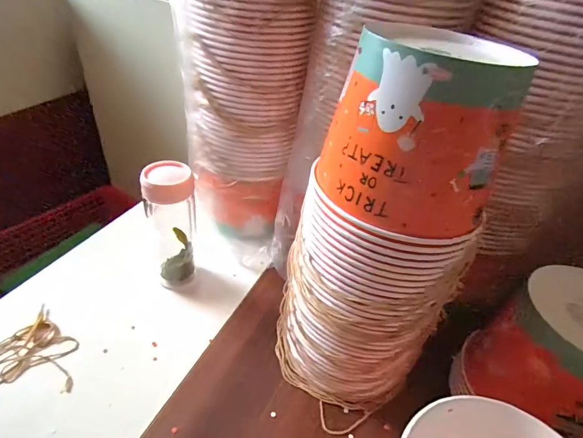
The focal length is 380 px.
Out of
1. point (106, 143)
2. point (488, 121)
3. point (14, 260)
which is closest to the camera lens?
point (488, 121)

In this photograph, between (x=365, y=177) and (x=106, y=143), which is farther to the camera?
(x=106, y=143)

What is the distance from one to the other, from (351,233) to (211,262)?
32.6cm

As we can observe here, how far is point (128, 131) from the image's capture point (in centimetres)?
114.1

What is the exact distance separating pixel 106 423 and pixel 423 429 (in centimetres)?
33.0

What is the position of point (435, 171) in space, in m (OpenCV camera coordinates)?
(0.106, -0.035, 0.279)

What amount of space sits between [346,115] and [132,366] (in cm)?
38.5

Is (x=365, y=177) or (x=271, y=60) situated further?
(x=271, y=60)

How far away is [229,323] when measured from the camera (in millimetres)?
523

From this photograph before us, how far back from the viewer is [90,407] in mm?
418

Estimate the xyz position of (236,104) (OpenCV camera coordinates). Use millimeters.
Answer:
(-74, -153, 503)

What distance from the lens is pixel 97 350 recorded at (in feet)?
1.527

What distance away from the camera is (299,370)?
460 millimetres

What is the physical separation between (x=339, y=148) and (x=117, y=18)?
3.141 ft

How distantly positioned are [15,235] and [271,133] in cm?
71.9

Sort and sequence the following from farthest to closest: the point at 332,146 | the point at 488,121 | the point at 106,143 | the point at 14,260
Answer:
the point at 106,143
the point at 14,260
the point at 332,146
the point at 488,121

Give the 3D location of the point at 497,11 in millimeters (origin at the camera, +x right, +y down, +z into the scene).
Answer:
(196, -197, 359)

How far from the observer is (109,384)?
438mm

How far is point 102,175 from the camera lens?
3.632 ft

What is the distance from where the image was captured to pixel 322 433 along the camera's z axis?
42.2 cm

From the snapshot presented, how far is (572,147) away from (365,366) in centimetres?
35.0

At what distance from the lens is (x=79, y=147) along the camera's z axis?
3.396 ft

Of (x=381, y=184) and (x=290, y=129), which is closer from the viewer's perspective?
(x=381, y=184)
